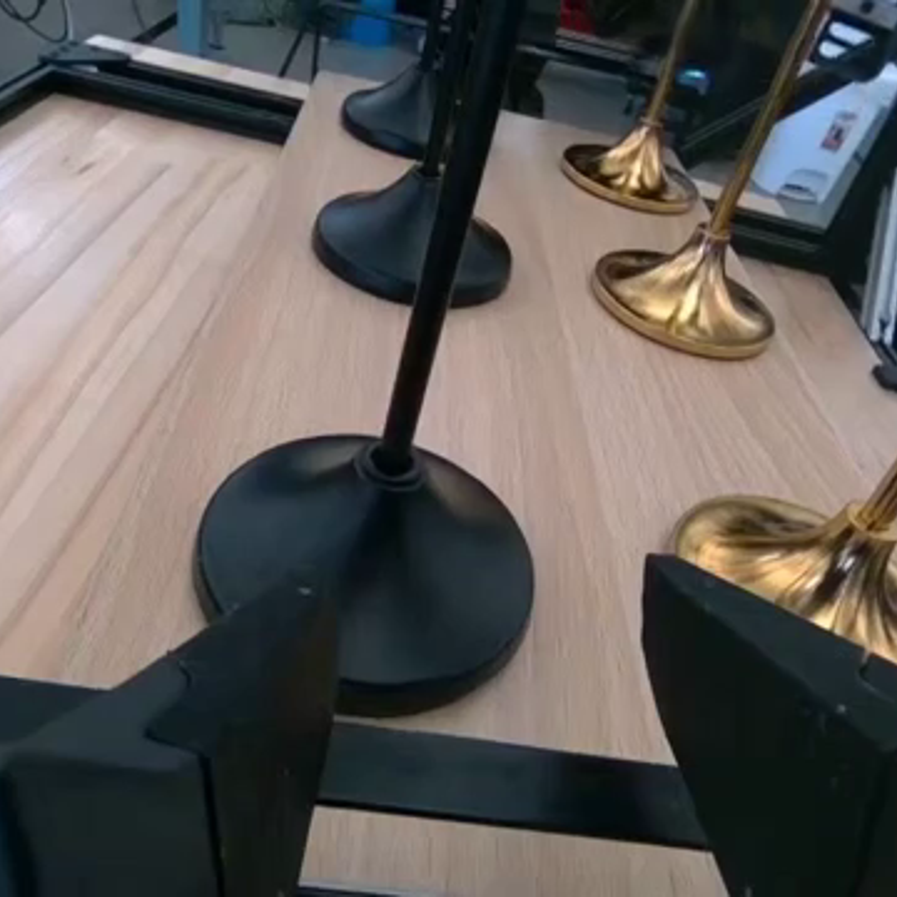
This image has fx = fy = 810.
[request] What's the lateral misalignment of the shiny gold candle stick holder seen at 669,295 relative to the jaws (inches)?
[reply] 2.9 in right
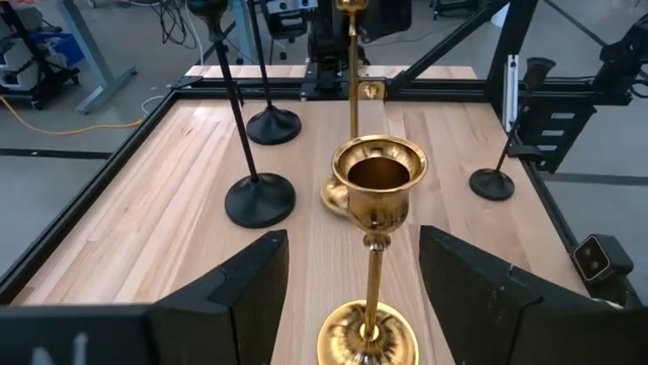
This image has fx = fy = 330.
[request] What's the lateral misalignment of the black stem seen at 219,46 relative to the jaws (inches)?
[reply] 3.2 in left
